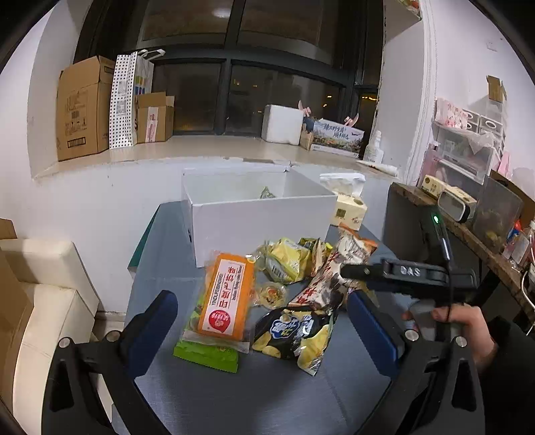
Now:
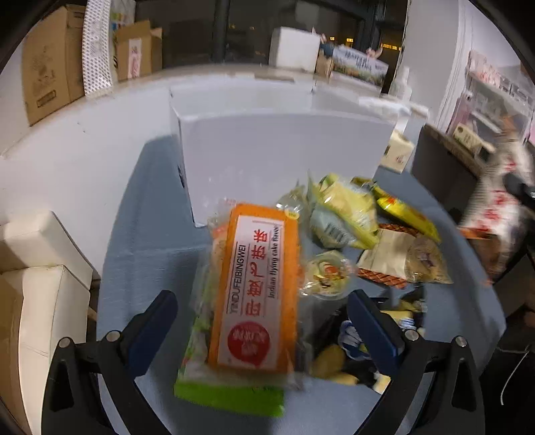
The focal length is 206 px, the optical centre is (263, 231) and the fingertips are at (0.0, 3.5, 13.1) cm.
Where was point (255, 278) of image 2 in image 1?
[226, 290]
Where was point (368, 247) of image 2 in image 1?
[294, 280]
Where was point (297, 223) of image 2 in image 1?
[253, 265]
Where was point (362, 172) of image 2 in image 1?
[311, 234]
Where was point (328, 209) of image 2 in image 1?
[273, 258]
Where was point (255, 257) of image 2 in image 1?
[227, 280]
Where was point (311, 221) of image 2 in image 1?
[266, 264]
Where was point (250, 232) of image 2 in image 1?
[226, 268]
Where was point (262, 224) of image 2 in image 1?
[233, 264]
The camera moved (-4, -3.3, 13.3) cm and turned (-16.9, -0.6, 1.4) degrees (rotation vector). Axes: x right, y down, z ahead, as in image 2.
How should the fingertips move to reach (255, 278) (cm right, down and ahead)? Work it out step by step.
In image 1: (226, 290)
Lens distortion: small
Without the rotation = (226, 290) rotated by (16.9, 0.6, -1.4) degrees = (230, 228)
Shift in y = 228 - 278 = -50 px
Pixels from centre = 228 - 231 = -3 px
Depth = (focal length × move down - pixels from centre × move ahead) / shift = (206 × (-3.3) - (-3) × 13.3) / (-50) = (-679.8 - (-39.9)) / (-50) = -639.9 / (-50) = 12.8 cm
Right of the camera = (x - centre x) × depth / focal length = (255 - 263) × 12.8 / 206 = -0.5 cm
Down from the camera = (y - centre y) × depth / focal length = (278 - 231) × 12.8 / 206 = 2.9 cm
From the fingertips = (right, down, depth) - fingertips = (-0.5, 2.9, 12.8) - (0.0, 3.5, 13.1) = (-0.5, -0.6, -0.3) cm
Between the fingers? yes
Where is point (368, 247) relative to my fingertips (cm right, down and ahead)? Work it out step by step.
In image 1: (294, 280)
Lens distortion: too large to triangulate
Estimated depth ≈ 16.2 cm
Right of the camera ≈ 9.0 cm
Down from the camera ≈ 1.3 cm
From the fingertips = (right, down, depth) - fingertips = (9.0, 1.3, 16.2) - (0.0, 3.5, 13.1) = (9.0, -2.2, 3.1) cm
Between the fingers? no
